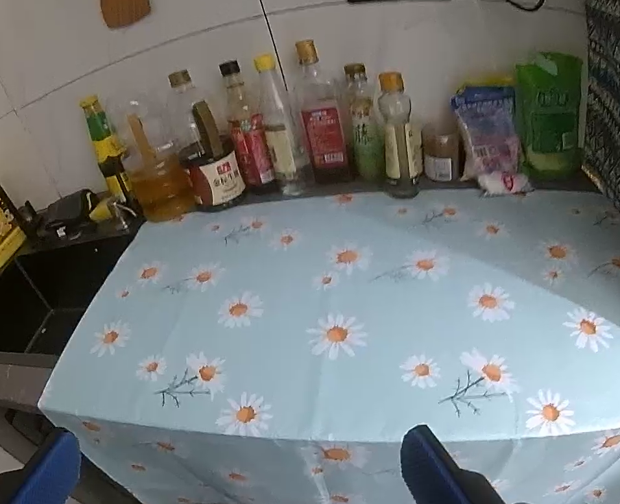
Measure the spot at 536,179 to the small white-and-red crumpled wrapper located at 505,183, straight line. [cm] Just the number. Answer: 9.1
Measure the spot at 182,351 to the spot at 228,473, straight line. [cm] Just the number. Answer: 16.2
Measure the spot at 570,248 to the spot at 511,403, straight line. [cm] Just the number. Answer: 28.3
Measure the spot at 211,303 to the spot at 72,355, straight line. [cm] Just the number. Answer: 21.2
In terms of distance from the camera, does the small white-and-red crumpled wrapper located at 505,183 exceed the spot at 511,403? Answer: yes
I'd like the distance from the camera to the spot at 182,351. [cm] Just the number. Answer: 44.6
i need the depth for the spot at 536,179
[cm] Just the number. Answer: 62.3
